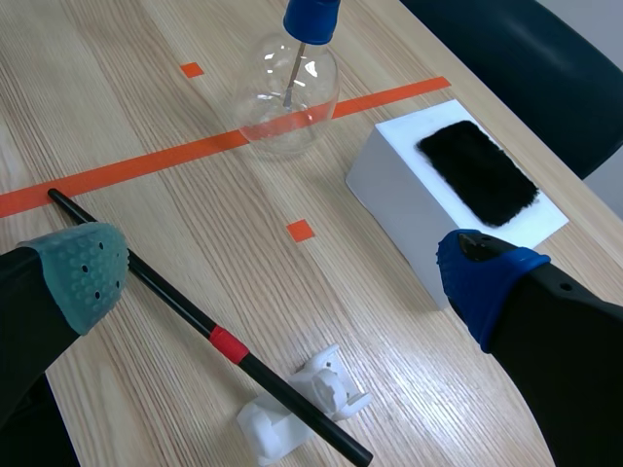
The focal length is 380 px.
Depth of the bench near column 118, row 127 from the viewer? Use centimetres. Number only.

34.1

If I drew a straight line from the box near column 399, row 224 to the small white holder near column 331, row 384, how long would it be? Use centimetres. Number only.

16.8

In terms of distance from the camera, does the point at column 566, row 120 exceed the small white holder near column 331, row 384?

yes

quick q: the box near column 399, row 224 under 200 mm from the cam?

no

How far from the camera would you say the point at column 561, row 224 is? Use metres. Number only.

0.322

